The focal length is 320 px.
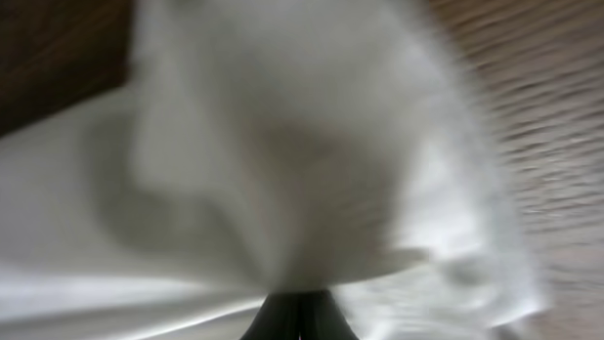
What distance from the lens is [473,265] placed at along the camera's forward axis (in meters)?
0.088

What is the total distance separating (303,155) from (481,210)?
1.85 inches

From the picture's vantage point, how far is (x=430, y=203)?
0.081 meters

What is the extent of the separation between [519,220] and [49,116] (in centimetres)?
12.5

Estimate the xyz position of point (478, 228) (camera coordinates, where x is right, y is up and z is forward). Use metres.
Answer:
(0.046, -0.015, 0.082)

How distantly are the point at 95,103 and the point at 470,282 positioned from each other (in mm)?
113

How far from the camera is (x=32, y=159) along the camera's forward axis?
0.089 metres

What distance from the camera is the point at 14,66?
3.07 inches

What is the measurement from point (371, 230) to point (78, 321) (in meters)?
0.117

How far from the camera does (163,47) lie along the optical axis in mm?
71

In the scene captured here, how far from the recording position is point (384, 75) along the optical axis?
0.224ft

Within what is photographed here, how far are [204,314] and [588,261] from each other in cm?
11.6

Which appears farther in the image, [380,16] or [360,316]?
[360,316]

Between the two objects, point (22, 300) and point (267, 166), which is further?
point (22, 300)

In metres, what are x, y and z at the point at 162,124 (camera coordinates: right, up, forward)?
(-0.035, 0.011, 0.080)

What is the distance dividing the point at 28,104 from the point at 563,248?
0.145 metres

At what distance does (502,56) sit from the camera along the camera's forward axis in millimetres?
64

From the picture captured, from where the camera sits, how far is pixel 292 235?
90 millimetres

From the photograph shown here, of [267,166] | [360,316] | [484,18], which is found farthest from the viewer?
[360,316]

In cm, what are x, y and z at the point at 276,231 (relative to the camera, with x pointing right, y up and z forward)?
(-0.7, -1.7, 9.0)

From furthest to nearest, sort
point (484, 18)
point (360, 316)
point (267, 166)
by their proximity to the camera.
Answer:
1. point (360, 316)
2. point (267, 166)
3. point (484, 18)

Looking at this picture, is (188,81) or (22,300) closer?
(188,81)

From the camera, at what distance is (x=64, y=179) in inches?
3.58
